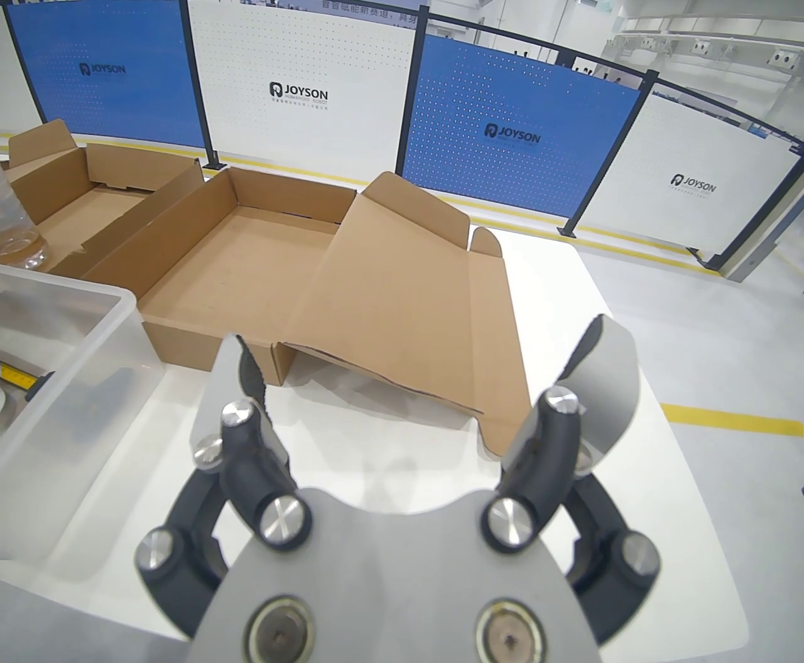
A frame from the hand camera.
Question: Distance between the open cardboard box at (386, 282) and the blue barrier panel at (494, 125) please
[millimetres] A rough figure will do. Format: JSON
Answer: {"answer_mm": 2239}

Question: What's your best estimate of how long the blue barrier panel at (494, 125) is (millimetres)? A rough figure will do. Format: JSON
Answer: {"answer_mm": 1419}

